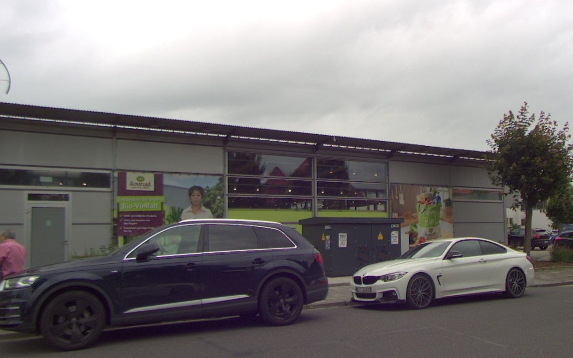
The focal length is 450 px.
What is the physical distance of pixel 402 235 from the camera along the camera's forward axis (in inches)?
755

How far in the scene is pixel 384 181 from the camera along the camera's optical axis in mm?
20059

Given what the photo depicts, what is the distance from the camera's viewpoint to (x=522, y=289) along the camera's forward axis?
10516 mm

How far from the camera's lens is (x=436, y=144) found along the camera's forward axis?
1973 cm

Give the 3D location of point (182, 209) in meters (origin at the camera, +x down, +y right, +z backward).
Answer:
(1.05, -3.61, -16.13)

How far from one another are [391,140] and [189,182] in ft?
27.5

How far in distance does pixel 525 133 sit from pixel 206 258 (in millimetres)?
16288

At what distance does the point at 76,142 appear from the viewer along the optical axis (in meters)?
15.0

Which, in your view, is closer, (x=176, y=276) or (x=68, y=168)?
(x=176, y=276)

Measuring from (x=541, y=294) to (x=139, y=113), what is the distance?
514 inches

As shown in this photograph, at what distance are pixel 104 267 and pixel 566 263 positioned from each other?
1756 centimetres

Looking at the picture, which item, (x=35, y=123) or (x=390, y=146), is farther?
(x=390, y=146)

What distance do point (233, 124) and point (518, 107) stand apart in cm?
1228

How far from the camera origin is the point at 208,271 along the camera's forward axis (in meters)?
6.83

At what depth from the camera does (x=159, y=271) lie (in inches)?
261

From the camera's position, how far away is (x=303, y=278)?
7.77 meters

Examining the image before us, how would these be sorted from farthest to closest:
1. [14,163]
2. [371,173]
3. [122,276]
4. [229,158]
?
[371,173], [229,158], [14,163], [122,276]

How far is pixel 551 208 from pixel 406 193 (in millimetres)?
34452

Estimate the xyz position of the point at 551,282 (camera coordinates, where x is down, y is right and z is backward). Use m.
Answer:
(2.81, 7.54, -12.35)

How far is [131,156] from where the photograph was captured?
1564cm

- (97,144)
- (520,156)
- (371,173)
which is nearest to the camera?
(97,144)

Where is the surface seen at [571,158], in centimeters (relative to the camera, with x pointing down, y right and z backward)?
(-89, 1257, -1928)

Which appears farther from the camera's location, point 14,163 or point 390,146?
point 390,146
